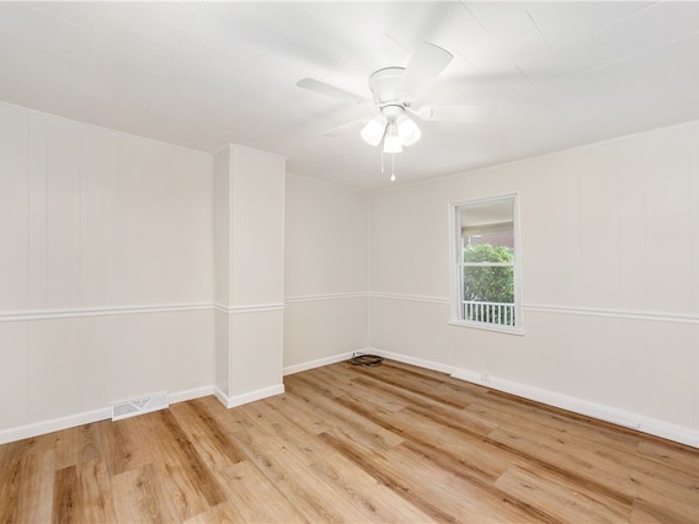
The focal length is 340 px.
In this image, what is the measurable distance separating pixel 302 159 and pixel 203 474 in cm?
294

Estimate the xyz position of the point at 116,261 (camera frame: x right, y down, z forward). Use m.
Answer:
(-2.09, -0.01, 3.09)

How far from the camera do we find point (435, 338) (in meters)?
4.40

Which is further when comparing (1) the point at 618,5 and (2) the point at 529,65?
(2) the point at 529,65

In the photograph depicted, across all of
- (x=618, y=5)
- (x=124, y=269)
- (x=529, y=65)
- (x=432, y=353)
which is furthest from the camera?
(x=432, y=353)

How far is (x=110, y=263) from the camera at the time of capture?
10.0 feet

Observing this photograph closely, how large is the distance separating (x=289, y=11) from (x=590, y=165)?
3.01 meters

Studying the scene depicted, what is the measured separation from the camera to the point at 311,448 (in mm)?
2553

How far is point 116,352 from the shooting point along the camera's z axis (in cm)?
308

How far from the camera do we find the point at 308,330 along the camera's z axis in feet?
14.8

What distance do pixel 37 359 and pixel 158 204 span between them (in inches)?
62.0

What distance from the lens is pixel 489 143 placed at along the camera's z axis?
3.11m

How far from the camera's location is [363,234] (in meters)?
5.23

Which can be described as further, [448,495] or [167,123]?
[167,123]

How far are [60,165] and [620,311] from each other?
4966mm

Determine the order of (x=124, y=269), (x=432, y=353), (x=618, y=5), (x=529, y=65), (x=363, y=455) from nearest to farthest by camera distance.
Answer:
(x=618, y=5) < (x=529, y=65) < (x=363, y=455) < (x=124, y=269) < (x=432, y=353)

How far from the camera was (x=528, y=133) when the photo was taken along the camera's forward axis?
2.85m

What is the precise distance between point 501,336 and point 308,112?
3069mm

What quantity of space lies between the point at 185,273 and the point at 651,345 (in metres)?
4.34

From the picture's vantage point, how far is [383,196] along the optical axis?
5.09 meters

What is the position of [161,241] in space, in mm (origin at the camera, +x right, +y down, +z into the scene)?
(-1820, -198, 3328)

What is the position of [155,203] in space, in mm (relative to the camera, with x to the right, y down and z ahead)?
(-1860, -563, 3294)

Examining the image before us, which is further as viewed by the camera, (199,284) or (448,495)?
(199,284)
